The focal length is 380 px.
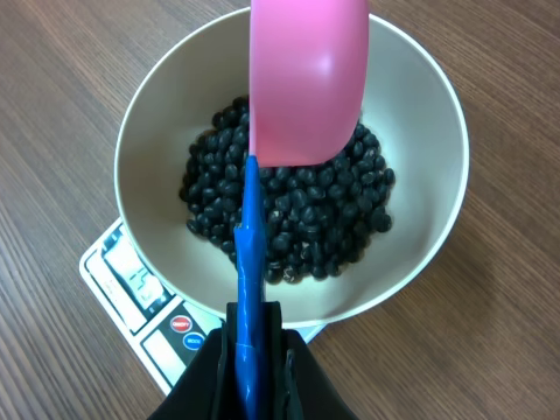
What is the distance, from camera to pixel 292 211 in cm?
21.5

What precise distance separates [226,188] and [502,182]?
0.618 feet

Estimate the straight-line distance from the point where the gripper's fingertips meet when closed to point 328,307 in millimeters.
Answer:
94

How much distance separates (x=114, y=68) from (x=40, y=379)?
0.860ft

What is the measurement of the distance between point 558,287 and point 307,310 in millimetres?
174

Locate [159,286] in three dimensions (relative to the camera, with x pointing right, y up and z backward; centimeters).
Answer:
(-8.3, -5.2, -25.3)

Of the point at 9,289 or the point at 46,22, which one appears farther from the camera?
the point at 46,22

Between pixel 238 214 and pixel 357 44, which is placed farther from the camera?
pixel 238 214

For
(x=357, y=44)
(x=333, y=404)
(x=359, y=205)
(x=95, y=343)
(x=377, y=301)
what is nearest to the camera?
(x=333, y=404)

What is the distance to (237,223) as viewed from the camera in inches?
8.76

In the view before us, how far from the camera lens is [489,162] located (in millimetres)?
271

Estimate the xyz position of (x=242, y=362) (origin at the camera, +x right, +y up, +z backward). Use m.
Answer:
(-0.008, -0.031, -0.077)

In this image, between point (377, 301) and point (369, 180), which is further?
point (369, 180)

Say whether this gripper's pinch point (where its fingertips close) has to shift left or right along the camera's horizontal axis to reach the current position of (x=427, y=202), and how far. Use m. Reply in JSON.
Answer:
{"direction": "right", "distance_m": 0.080}

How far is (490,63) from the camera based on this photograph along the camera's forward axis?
0.955 feet

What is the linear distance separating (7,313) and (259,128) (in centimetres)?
28.0

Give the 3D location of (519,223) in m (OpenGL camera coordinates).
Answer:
(0.158, -0.009, -0.258)

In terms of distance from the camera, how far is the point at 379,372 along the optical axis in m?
0.243

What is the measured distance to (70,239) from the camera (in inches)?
11.44

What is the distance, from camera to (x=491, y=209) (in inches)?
10.34

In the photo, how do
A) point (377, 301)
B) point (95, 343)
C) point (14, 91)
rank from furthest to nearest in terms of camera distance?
point (14, 91), point (95, 343), point (377, 301)

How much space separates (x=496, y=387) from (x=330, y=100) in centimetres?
21.5

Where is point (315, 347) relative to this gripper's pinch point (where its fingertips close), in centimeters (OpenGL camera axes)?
(2.9, -5.6, -15.6)

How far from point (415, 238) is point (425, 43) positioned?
0.191 m

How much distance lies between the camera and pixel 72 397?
258mm

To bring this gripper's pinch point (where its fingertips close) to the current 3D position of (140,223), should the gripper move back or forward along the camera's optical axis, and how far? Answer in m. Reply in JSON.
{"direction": "forward", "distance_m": 0.092}

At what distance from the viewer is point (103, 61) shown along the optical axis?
1.097 feet
